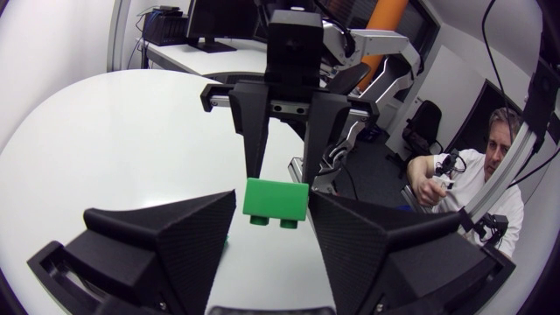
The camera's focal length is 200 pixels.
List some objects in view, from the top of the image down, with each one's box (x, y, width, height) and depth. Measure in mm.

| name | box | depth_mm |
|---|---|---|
| orange pillar | [359, 0, 50, 91] | 1603 |
| black computer monitor | [186, 0, 72, 52] | 961 |
| white desk | [147, 38, 120, 39] | 1329 |
| black office chair | [326, 62, 44, 33] | 1029 |
| black office chair | [386, 101, 58, 77] | 2116 |

